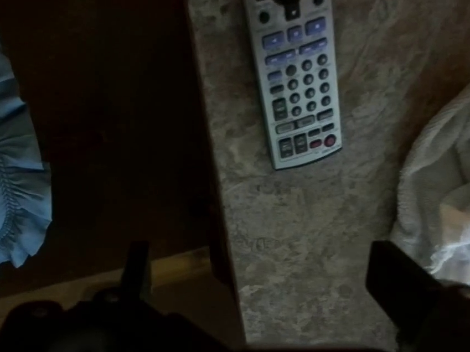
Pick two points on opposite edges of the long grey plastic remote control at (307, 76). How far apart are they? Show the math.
Actual span: about 5.0 cm
Opposite edges: (258, 85), (336, 71)
Apparent span = sqrt((336 - 258)^2 + (85 - 71)^2) = 79 px
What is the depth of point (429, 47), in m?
0.274
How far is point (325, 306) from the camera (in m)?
0.364
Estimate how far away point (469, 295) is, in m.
0.114
